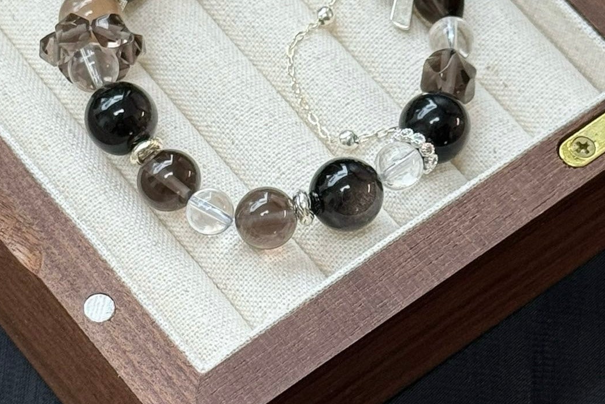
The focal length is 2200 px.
Operator: Before I do anything, I need to know how wide the glossy round bead near (345, 194) is. Answer in cm.
Robot: 1.1 cm
Operator: What's the length of the vector from the glossy round bead near (345, 194) to the silver chain near (320, 23) (cm)?
Robot: 3.6 cm
Operator: What's the z-distance of the silver chain near (320, 23) from the camera (cm)?
Robot: 36.5 cm
